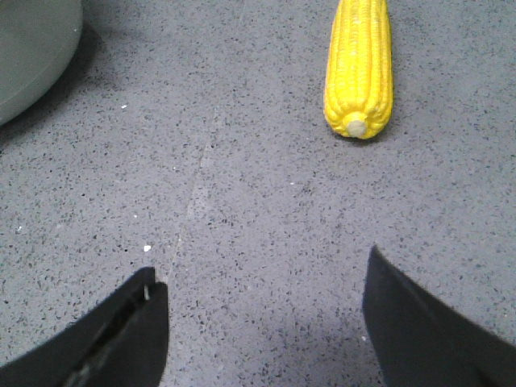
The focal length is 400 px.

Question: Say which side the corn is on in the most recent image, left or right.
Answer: right

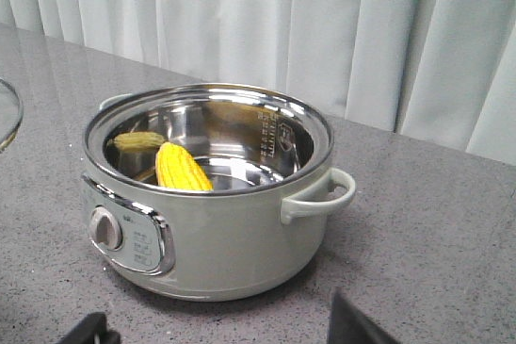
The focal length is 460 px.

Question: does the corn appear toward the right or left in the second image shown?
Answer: left

